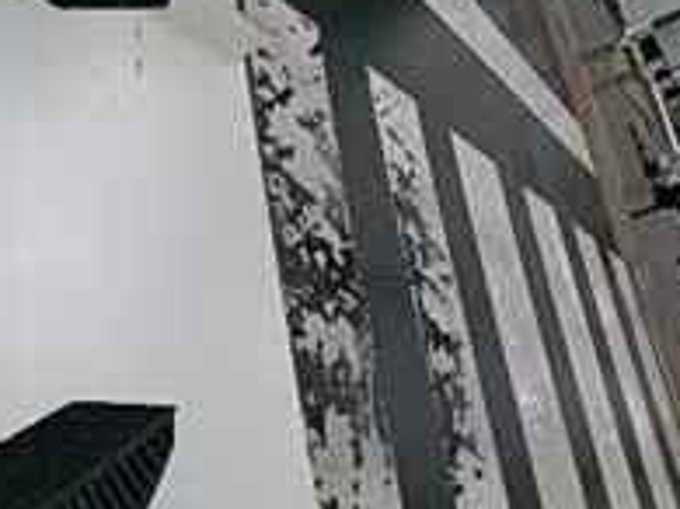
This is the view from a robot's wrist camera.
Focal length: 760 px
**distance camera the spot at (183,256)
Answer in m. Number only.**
0.60

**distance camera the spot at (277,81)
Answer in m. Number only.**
2.35

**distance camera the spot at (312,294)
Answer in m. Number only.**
2.13

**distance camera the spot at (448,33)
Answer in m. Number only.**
4.06

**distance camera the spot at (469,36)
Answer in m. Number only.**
4.43

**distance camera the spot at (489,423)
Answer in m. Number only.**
2.81

